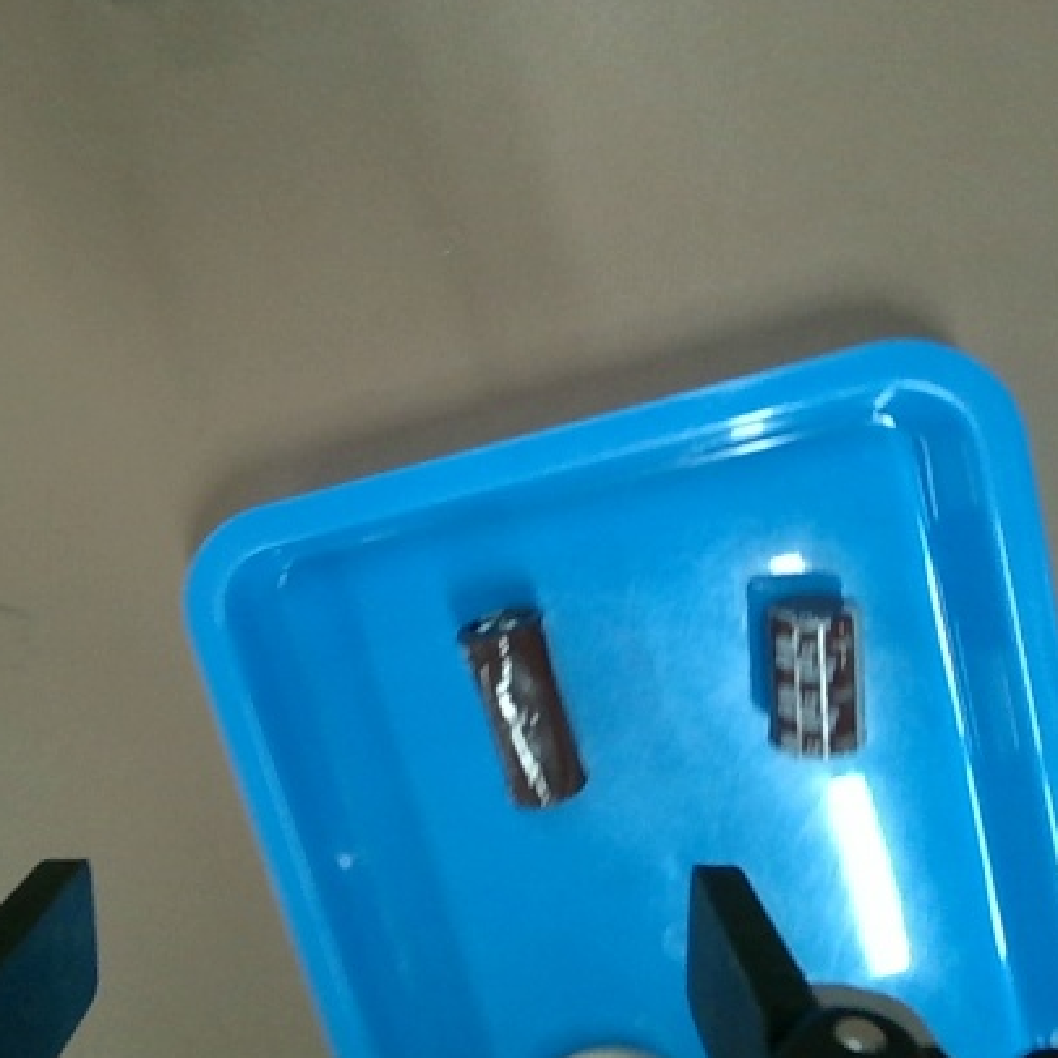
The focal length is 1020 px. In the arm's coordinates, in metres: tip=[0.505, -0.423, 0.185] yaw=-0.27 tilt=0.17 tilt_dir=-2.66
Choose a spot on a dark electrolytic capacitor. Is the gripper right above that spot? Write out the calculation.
Dark electrolytic capacitor: pixel (508, 649)
Spot straight below the gripper: (492, 611)
Error right in the image ≈ 0.007 m
Error up in the image ≈ -0.009 m
Image right, in the arm's axes = (cos(yaw), sin(yaw)) = (cos(-0.27), sin(-0.27)) = (0.964, -0.267)
Image up, in the arm's axes = (-sin(yaw), cos(yaw)) = (0.267, 0.964)
Move = error right × image right + error up × image up = 0.007 × (0.964, -0.267) + (-0.009) × (0.267, 0.964) = (0.004, -0.011) m
Target = tip + move = (0.505, -0.423) + (0.004, -0.011) = (0.509, -0.434) m
Distance to move = √(0.004² + (-0.011)²) = 0.012 m
Lined up (within 0.02 m)? 0.012 < 0.02, so yes
